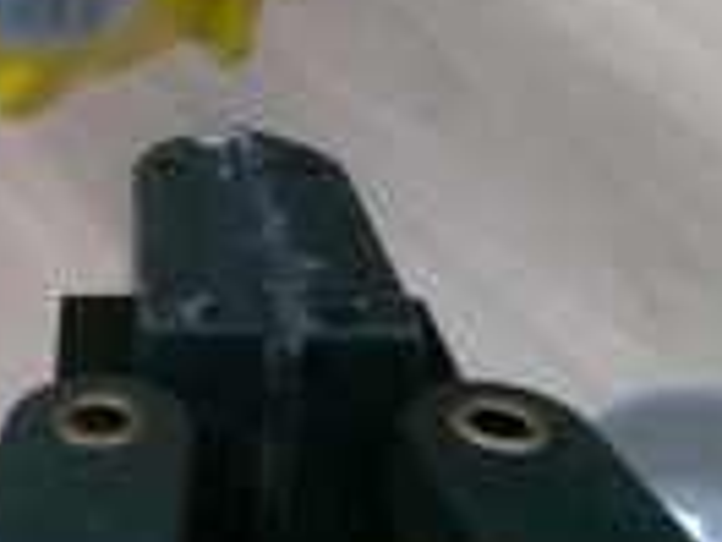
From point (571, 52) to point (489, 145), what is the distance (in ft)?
0.15

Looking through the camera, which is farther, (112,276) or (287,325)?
(112,276)

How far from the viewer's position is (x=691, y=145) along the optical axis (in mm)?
307

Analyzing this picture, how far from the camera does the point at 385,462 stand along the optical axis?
81 millimetres

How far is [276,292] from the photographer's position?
83mm

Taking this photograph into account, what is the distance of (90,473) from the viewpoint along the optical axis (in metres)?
0.07

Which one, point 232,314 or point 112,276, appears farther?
point 112,276

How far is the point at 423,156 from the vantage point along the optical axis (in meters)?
0.30

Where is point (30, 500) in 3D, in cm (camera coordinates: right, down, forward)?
(-1.8, 1.2, 6.3)

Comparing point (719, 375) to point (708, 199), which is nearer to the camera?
point (719, 375)

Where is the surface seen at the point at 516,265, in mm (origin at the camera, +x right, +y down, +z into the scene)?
(33, -2, 277)

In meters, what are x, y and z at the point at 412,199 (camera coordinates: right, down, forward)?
(0.011, -0.017, 0.288)

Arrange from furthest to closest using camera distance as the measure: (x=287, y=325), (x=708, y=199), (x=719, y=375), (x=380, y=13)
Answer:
(x=380, y=13)
(x=708, y=199)
(x=719, y=375)
(x=287, y=325)

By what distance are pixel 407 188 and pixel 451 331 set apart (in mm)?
42

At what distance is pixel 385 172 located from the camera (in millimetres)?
294

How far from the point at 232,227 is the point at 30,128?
0.723ft

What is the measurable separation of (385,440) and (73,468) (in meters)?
0.02

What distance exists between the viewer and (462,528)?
67 mm

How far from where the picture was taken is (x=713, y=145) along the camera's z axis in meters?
0.31

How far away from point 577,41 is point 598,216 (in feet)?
0.21

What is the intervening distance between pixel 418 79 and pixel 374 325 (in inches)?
9.61

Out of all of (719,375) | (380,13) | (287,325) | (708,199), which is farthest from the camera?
(380,13)

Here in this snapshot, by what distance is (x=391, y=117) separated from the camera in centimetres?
30.7
